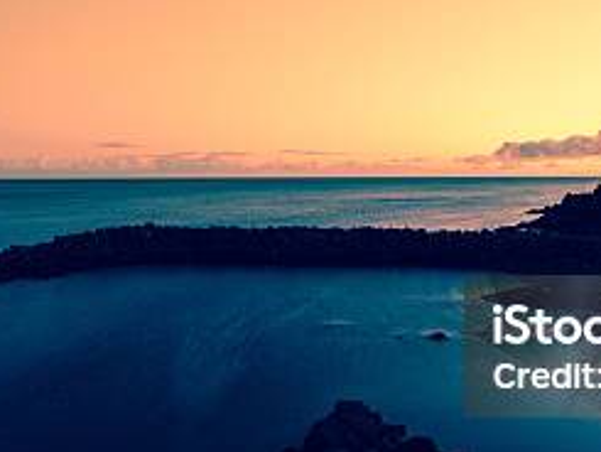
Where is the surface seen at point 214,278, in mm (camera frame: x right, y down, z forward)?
(-7661, 4702, 65765)

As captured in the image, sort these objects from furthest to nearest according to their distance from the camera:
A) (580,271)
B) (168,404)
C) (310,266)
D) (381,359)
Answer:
(310,266) → (580,271) → (381,359) → (168,404)

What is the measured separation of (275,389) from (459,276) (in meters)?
34.3

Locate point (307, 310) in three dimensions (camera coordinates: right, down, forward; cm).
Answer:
(63, 595, 5130)

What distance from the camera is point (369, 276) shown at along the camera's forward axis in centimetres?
6536

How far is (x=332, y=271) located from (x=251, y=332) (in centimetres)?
2450

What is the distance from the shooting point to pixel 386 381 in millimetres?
34926

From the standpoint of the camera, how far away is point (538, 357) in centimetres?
3952

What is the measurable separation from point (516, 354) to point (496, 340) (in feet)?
7.42

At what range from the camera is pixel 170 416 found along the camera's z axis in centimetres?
3063

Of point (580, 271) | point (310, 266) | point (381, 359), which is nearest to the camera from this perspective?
point (381, 359)

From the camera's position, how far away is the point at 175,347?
42004 mm

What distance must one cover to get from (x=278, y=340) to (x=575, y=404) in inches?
703

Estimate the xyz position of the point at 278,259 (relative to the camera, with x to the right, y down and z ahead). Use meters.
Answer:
(-2.08, 3.26, 72.71)

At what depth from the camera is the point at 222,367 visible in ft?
125

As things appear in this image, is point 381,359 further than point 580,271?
No

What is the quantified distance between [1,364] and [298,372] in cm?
1567

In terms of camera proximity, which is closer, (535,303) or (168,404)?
(168,404)

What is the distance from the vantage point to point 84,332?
45592 millimetres

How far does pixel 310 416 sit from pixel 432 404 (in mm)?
5546

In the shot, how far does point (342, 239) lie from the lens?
74254mm

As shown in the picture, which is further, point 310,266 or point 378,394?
point 310,266

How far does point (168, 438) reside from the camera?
92.4ft
